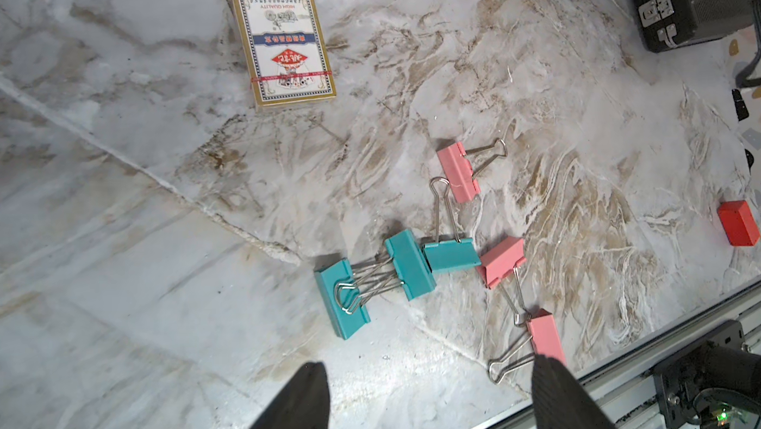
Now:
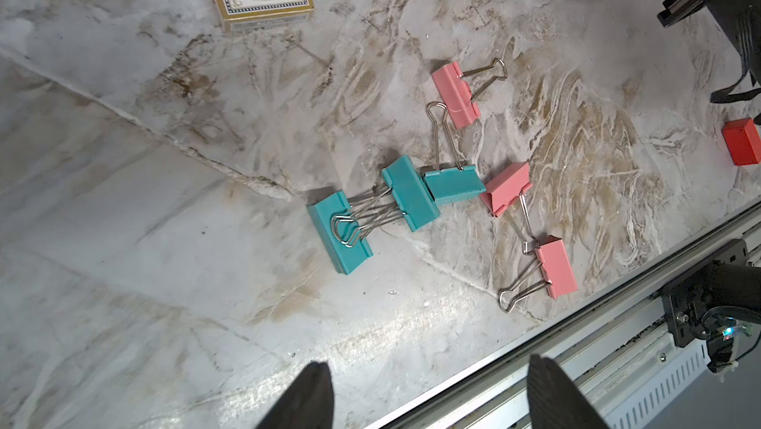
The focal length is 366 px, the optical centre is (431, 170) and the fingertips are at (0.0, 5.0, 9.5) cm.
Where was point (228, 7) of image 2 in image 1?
[262, 95]
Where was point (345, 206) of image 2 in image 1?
[348, 273]
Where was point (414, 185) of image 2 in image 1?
[413, 256]
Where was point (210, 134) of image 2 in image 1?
[235, 202]
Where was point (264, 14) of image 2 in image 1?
[293, 101]
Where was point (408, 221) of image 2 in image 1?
[405, 290]
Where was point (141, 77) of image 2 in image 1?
[182, 151]
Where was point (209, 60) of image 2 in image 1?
[241, 136]
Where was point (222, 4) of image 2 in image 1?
[258, 91]
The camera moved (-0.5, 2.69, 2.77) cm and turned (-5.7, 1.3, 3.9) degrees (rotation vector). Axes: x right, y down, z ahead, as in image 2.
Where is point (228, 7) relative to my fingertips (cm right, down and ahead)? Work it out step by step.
Match in image 1: (262, 95)
Lens distortion: small, but non-square pixels can throw off triangulation
Depth by eye ≈ 22.8 cm
Right of the camera ≈ -12.7 cm
Down from the camera ≈ -9.5 cm
From the fingertips = (right, down, depth) − fingertips = (-12.7, -9.5, 22.8) − (0.0, 5.0, 9.5) = (-12.7, -14.5, 13.3) cm
Between the fingers? no
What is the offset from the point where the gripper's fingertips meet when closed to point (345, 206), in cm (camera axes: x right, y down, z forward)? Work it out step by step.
Match in image 1: (348, 273)
Lens distortion: small, but non-square pixels can throw off triangulation
Depth by eye ≈ 25.8 cm
Right of the camera = (x − centre x) × depth ÷ focal length = (345 − 431) × 25.8 ÷ 366 = -6.1 cm
Down from the camera = (y − centre y) × depth ÷ focal length = (206 − 170) × 25.8 ÷ 366 = 2.5 cm
From the fingertips = (right, down, depth) − fingertips = (-6.1, 2.5, 25.8) − (0.0, 5.0, 9.5) = (-6.1, -2.5, 16.3) cm
Between the fingers? no
